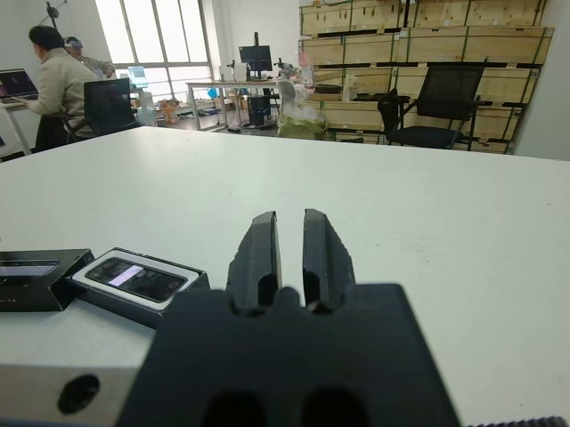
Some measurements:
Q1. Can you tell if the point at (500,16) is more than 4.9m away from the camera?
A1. No.

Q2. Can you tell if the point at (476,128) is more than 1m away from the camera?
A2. Yes.

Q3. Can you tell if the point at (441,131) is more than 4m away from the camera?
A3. No.

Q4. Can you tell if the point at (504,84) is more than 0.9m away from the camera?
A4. Yes.

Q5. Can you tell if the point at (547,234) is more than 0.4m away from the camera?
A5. No.

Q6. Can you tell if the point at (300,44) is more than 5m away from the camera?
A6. No.

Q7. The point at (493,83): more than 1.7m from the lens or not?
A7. Yes.

